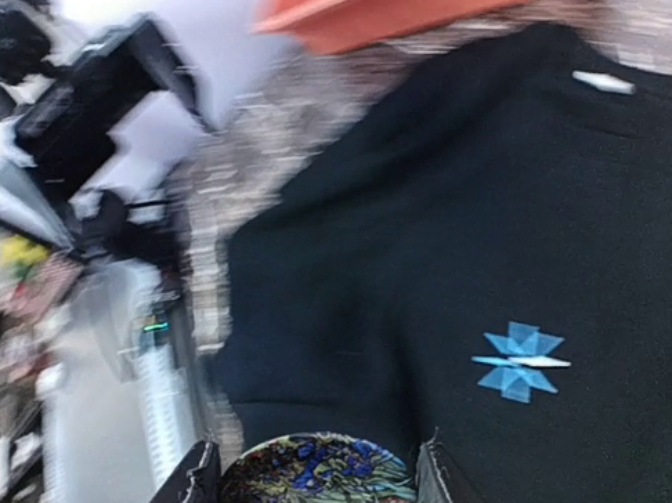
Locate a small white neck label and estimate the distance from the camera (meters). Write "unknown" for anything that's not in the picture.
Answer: (603, 83), 0.324m
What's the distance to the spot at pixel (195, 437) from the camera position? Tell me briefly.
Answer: The spot at pixel (195, 437) is at a depth of 0.488m.
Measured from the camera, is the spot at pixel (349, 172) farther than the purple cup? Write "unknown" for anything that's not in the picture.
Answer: unknown
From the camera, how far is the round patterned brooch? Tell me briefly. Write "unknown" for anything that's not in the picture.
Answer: In this image, the depth of the round patterned brooch is roughly 0.091m.
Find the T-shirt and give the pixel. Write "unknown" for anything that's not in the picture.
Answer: (469, 224)
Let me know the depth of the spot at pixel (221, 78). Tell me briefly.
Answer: The spot at pixel (221, 78) sits 0.739m from the camera.
